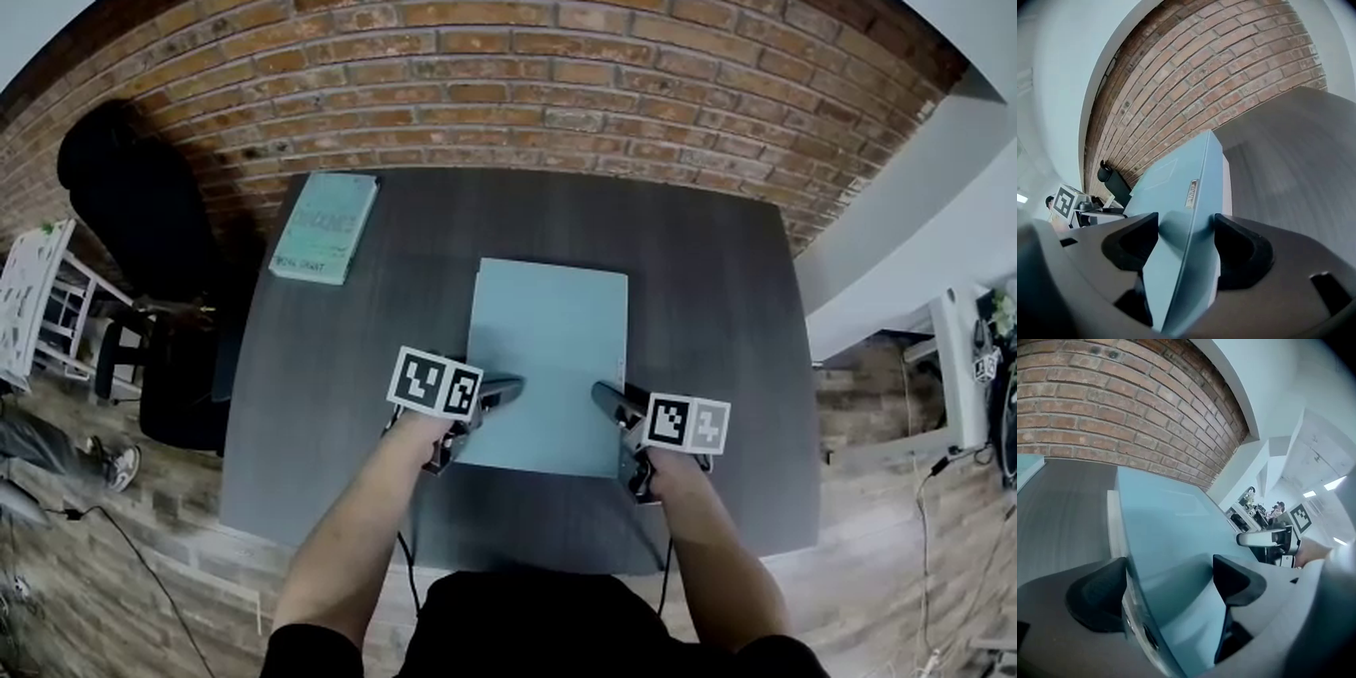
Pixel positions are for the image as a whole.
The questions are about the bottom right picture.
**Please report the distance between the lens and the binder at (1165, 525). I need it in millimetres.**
122 mm

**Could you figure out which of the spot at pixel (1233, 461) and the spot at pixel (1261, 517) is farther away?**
The spot at pixel (1261, 517)

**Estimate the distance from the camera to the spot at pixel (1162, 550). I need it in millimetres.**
102 mm

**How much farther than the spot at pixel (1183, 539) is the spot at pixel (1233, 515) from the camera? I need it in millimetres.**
2039 mm

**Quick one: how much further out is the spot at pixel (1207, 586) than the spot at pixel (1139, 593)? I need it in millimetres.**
33 mm

